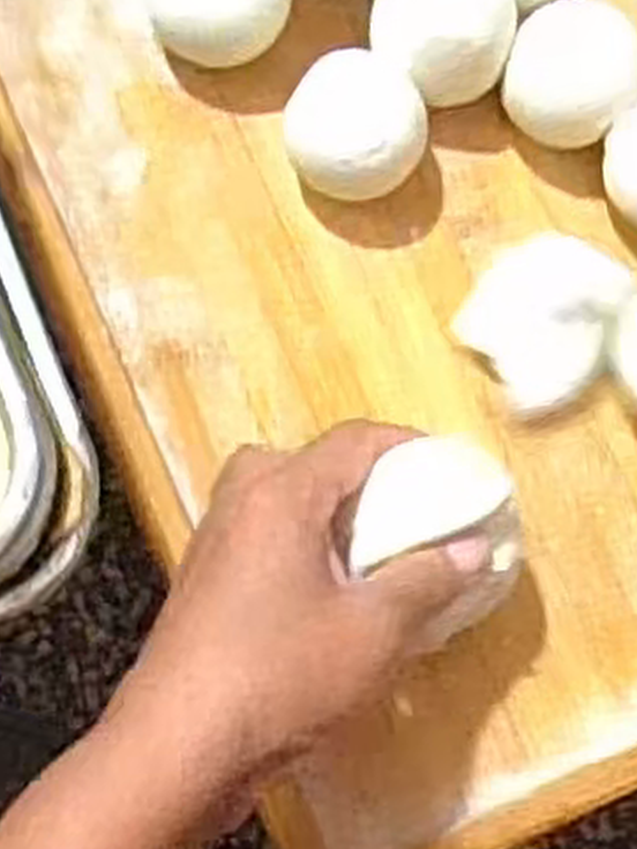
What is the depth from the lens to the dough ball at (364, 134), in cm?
44.9
